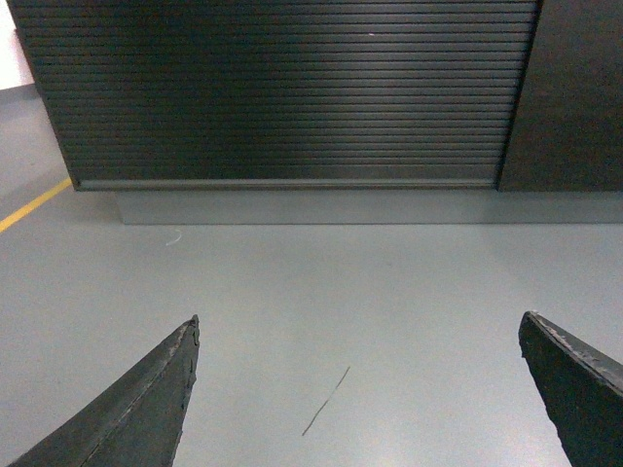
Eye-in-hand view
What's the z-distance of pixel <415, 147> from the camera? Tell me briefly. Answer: Roughly 114.2 cm.
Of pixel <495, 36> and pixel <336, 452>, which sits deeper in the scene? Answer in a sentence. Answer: Pixel <495, 36> is the farther one.
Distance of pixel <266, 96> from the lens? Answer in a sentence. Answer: I'd estimate 108.3 cm.
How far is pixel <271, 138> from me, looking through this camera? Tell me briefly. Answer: Somewhere near 113.8 cm.
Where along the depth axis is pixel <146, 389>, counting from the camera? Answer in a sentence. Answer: It's 7.5 cm away.
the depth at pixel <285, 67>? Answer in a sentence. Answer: That's 104.4 cm.
